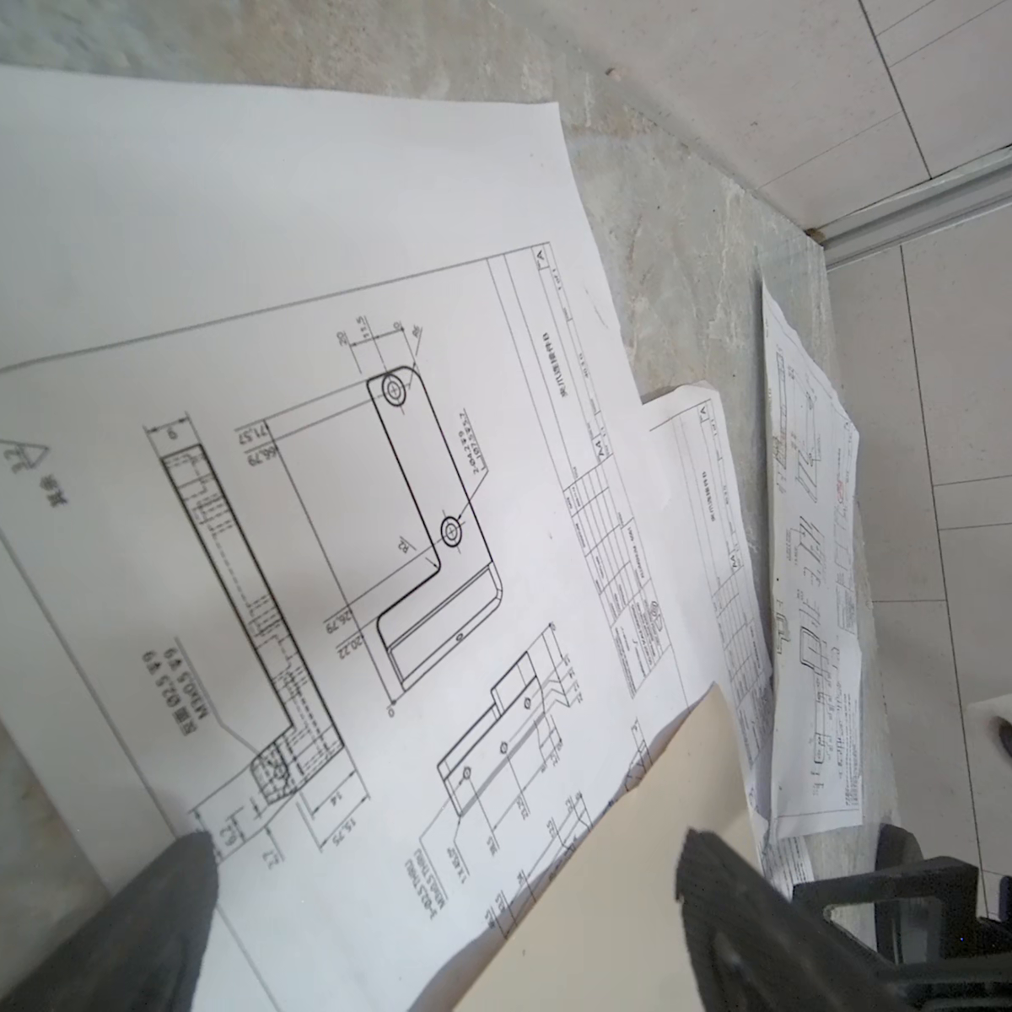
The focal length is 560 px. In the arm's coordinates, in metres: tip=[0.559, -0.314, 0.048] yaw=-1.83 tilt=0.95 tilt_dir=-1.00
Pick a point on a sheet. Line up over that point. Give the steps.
Sheet: pixel (202, 360)
Spot straight below the gripper: (335, 820)
Error right in the picture ≈ -0.034 m
Error up in the picture ≈ 0.083 m
Picture right, in the arm's axes = (cos(yaw), sin(yaw)) = (cos(-1.83), sin(-1.83)) = (-0.256, -0.967)
Picture up, in the arm's axes = (-sin(yaw), cos(yaw)) = (0.967, -0.256)
Move = error right * picture right + error up * picture up = -0.034 * (-0.256, -0.967) + 0.083 * (0.967, -0.256) = (0.089, 0.012) m
Target = tip + move = (0.559, -0.314) + (0.089, 0.012) = (0.648, -0.302) m
Length of the move = sqrt(0.089^2 + 0.012^2) = 0.090 m
Lined up before the move (within 0.02 m)? 0.090 >= 0.02, so no
